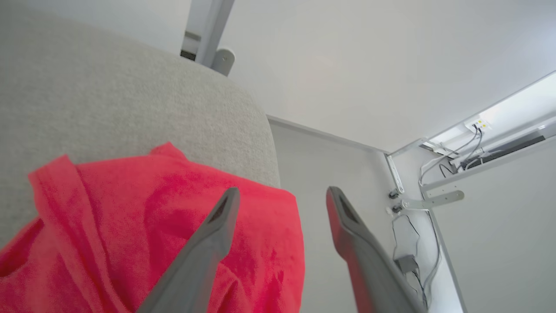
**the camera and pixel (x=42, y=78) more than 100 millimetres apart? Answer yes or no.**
yes

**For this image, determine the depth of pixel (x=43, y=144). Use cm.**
~18.5 centimetres

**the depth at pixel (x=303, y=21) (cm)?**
~48.6 centimetres

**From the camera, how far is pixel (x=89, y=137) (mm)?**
~211 millimetres

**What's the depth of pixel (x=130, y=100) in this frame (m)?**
~0.253 metres

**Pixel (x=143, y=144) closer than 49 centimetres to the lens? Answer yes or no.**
yes

